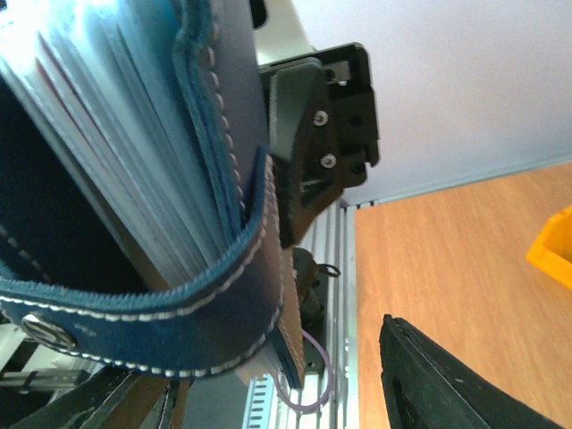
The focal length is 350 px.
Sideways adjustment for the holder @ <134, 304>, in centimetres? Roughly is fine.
left: 2
